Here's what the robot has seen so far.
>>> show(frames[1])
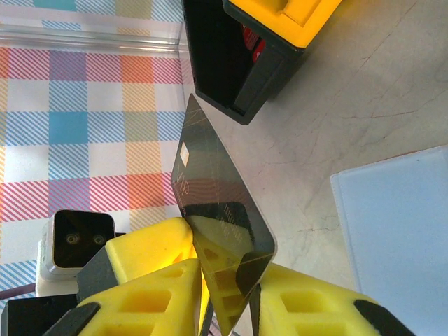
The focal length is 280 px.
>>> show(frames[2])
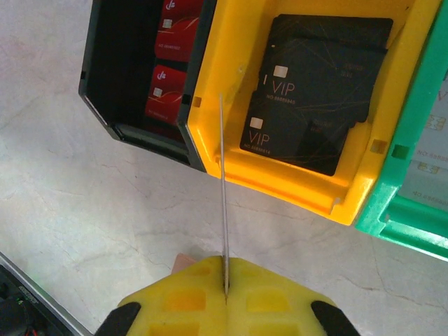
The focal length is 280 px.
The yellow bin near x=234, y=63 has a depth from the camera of twenty centimetres.
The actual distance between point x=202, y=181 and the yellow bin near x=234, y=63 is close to twelve centimetres.
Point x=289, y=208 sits twenty-four centimetres from the camera.
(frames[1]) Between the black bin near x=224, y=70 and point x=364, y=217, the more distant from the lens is the black bin near x=224, y=70.
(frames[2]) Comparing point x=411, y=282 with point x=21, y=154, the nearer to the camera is point x=411, y=282.
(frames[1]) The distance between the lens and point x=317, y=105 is twenty-three centimetres.
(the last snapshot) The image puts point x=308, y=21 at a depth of twenty-two centimetres.
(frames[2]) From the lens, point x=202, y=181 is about twenty-eight centimetres away.
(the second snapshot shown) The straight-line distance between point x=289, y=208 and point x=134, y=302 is twenty centimetres.
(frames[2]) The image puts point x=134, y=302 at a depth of six centimetres.
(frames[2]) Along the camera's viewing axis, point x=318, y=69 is twenty-two centimetres out.
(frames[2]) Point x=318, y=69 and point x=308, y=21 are four centimetres apart.
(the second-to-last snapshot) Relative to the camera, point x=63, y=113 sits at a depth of sixty-nine centimetres.
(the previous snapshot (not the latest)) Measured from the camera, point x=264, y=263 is seven centimetres away.
